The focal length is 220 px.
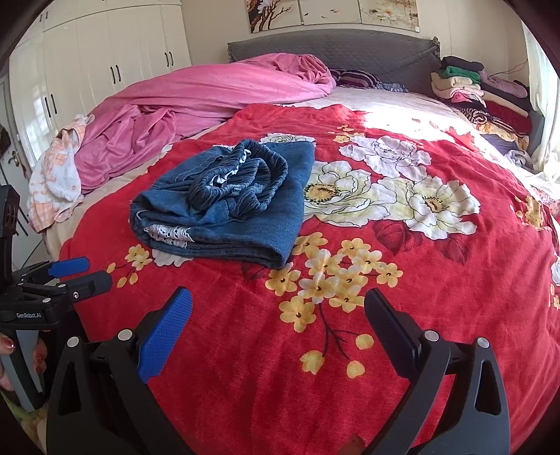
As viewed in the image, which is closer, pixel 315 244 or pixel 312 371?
pixel 312 371

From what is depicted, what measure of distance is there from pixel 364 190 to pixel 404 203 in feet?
0.177

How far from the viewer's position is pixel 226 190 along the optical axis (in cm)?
18.9

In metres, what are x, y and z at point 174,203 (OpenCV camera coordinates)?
(-0.098, -0.025, 0.186)

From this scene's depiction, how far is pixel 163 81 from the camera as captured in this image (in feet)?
1.757

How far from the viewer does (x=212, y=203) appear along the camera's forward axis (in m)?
0.194

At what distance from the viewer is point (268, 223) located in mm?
188

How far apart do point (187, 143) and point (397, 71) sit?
6.298 ft

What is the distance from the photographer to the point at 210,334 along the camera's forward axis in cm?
14.5

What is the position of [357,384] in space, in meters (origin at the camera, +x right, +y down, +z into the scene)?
(0.051, 0.099, 0.105)

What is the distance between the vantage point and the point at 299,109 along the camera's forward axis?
607 mm

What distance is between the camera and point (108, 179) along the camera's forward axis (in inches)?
18.74

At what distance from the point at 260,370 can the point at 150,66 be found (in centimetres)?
284.1

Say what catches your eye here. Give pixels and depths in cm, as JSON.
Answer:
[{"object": "pink quilt", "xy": [210, 95], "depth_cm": 61.3}, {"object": "red floral blanket", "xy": [420, 280], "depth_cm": 14.7}]

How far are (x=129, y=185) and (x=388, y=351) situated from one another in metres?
0.491

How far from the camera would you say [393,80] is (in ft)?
4.374

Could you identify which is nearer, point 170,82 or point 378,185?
point 378,185

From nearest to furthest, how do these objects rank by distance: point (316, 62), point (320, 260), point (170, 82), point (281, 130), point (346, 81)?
1. point (320, 260)
2. point (281, 130)
3. point (170, 82)
4. point (316, 62)
5. point (346, 81)
